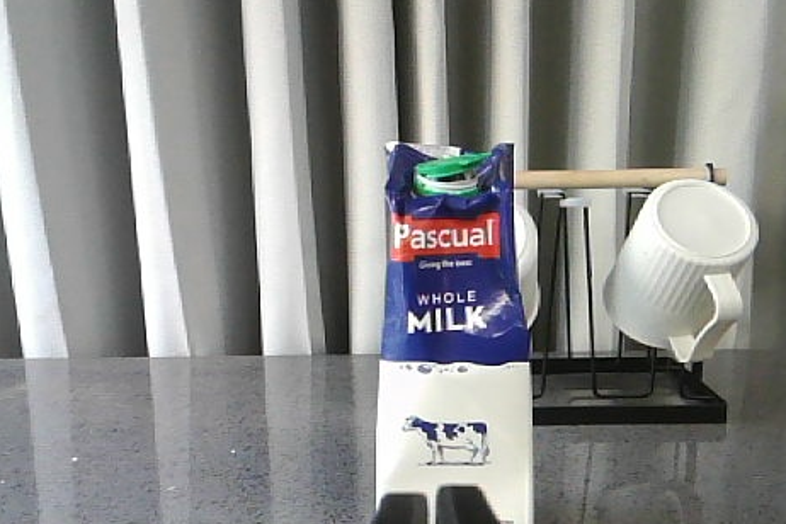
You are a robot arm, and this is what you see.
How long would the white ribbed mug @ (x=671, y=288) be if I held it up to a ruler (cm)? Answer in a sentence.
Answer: I make the white ribbed mug @ (x=671, y=288) about 11.7 cm.
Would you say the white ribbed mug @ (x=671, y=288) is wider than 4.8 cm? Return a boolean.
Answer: True
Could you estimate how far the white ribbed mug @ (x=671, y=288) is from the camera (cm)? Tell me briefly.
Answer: About 55.2 cm.
